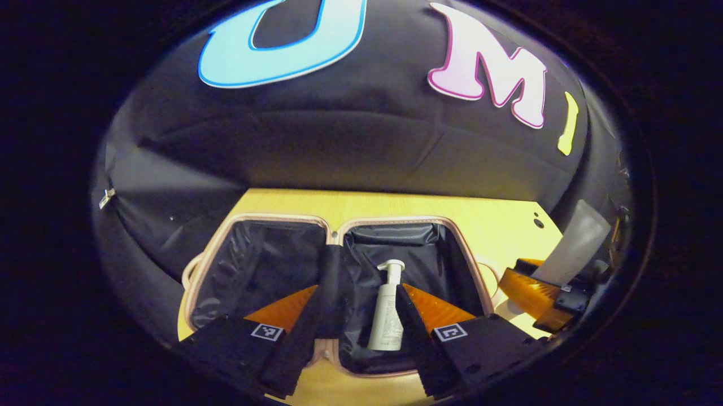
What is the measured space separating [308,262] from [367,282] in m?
0.107

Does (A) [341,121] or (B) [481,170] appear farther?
(B) [481,170]

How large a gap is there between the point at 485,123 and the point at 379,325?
44.5cm

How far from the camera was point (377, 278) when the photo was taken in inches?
11.59

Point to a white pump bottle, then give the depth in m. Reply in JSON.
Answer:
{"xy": [387, 308], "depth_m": 0.223}

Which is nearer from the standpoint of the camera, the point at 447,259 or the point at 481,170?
the point at 447,259

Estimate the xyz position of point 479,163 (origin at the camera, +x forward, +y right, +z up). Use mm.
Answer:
(381, 284, 124)

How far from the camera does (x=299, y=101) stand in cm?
23.9

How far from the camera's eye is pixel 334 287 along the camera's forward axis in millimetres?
226

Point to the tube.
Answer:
(573, 242)

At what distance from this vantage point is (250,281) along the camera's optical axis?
0.240 m

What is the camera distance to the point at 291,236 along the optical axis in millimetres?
318

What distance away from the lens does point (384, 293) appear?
24.9cm

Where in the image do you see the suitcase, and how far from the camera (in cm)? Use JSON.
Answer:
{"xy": [265, 265], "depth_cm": 27.0}

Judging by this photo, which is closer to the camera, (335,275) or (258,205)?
(335,275)

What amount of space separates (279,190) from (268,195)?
0.116ft

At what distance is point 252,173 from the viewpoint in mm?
383

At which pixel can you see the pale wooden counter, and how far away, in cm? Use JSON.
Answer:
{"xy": [497, 225], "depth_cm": 43.7}

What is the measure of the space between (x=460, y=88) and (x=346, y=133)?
23.1 centimetres

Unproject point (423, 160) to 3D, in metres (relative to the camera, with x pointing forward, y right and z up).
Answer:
(0.377, 0.128, 0.116)

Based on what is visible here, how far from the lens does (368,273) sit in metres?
0.301
